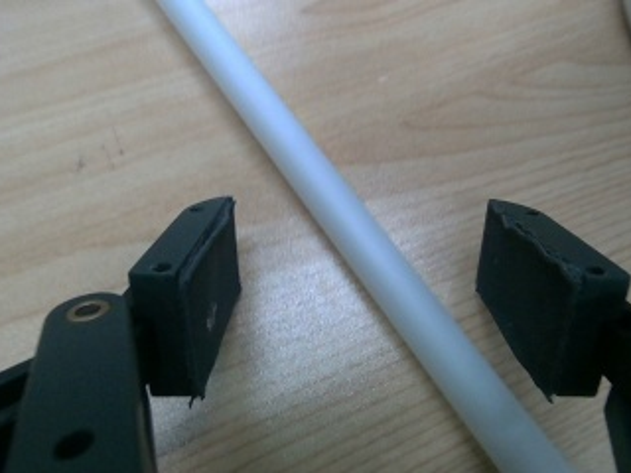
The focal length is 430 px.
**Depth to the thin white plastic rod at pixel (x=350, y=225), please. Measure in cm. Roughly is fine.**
roughly 11 cm

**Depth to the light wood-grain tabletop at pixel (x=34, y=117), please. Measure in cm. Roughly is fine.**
roughly 12 cm

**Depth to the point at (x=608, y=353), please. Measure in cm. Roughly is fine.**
roughly 7 cm

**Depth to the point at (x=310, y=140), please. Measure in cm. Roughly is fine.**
roughly 12 cm

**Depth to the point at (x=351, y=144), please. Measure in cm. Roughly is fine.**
roughly 12 cm

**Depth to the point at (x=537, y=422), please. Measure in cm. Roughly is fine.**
roughly 9 cm

